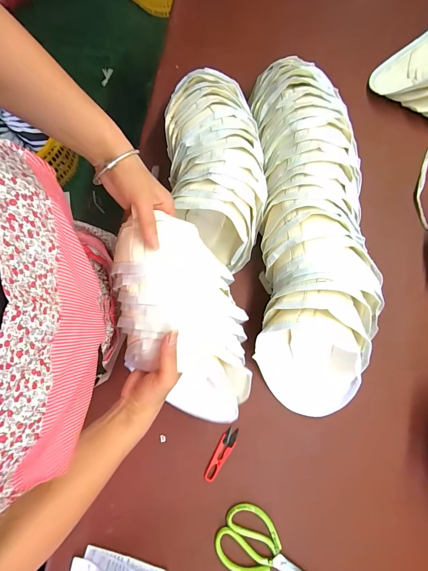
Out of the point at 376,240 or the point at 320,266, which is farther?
the point at 376,240

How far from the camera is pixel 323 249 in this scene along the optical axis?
49.6cm

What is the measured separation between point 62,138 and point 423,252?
0.706 m

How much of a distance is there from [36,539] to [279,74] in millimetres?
782

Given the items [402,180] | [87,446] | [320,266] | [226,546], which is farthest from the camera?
[402,180]

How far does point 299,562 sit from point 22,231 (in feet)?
2.191

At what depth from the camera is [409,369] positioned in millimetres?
639

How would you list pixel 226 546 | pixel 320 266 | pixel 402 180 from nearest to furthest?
pixel 320 266
pixel 226 546
pixel 402 180

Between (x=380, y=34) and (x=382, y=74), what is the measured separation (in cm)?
16.2

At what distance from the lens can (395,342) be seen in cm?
66.8

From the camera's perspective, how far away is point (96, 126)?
14.01 inches

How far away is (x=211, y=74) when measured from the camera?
1.912ft

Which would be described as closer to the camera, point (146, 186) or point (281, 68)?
point (146, 186)

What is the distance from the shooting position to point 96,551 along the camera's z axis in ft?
1.753

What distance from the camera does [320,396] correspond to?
56.6cm

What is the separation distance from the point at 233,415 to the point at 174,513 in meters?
0.221

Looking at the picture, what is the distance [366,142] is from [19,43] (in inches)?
27.74

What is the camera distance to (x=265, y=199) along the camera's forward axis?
0.563m

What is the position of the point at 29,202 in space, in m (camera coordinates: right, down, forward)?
(-0.140, -0.063, 0.236)

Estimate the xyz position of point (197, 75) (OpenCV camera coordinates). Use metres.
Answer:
(-0.031, -0.403, 0.595)

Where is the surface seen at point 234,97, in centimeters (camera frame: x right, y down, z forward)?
(3.8, -34.3, 56.7)

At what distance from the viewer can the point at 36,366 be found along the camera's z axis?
9.55 inches

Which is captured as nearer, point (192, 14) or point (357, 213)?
point (357, 213)
